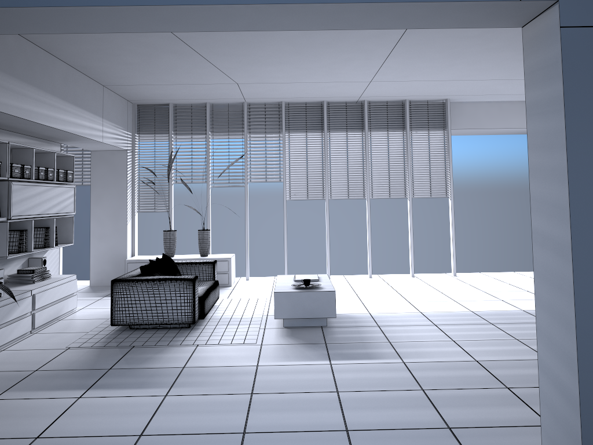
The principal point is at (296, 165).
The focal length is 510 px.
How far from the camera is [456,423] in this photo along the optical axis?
306 cm

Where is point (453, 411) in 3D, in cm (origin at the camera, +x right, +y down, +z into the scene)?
(100, 156, 324)

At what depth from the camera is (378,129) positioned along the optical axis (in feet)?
29.4

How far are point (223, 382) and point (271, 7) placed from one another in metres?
2.82

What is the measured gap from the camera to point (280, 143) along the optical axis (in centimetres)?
892

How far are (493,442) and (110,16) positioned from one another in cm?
299

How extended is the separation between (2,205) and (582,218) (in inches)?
213

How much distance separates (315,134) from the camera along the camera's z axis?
895cm

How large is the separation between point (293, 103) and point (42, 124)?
4473 mm

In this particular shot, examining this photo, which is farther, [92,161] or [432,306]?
[92,161]

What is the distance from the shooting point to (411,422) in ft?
10.1

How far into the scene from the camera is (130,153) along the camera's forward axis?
341 inches

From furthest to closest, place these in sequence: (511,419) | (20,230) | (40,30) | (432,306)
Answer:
1. (432,306)
2. (20,230)
3. (511,419)
4. (40,30)

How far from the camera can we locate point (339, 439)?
2.89m

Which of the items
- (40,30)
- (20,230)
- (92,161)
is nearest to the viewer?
(40,30)

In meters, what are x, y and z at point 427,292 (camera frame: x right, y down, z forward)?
(1.85, 1.80, 7.24)

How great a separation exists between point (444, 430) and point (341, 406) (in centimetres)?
68

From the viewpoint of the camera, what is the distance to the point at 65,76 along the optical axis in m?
6.18

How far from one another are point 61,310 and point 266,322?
2.46m

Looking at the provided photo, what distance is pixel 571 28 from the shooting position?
8.64 feet

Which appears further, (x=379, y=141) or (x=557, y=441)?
(x=379, y=141)

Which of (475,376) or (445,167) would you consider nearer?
(475,376)

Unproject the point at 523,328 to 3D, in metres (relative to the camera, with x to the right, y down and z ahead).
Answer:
(2.32, 1.66, 5.20)
